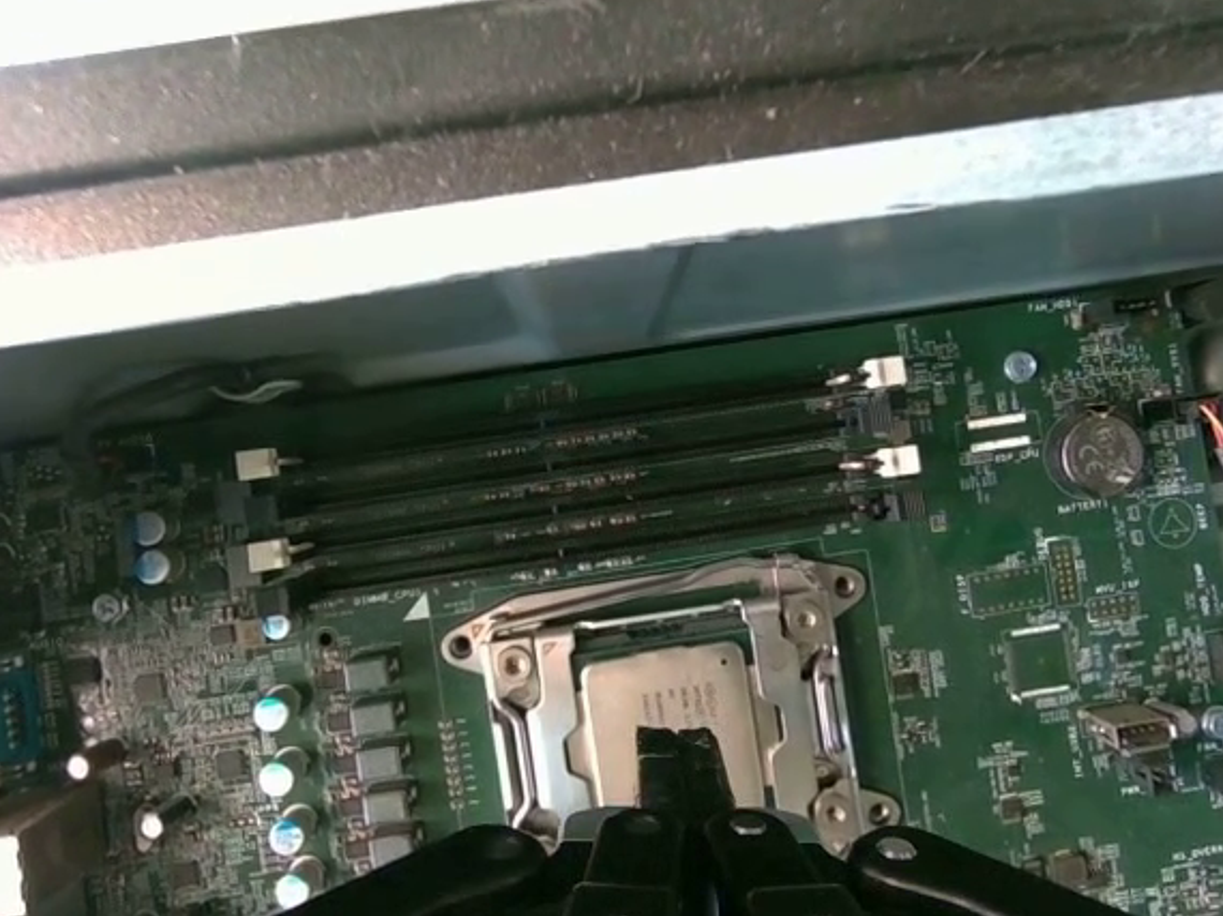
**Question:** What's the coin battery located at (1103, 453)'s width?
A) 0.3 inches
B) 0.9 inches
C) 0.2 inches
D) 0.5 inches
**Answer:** B)

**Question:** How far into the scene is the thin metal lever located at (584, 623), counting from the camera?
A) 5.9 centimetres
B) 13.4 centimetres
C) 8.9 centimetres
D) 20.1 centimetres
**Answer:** D)

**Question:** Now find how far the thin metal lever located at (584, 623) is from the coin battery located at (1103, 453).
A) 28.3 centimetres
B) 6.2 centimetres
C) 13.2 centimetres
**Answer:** C)

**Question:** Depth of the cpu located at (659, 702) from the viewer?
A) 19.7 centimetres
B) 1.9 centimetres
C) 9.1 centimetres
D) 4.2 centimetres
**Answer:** A)

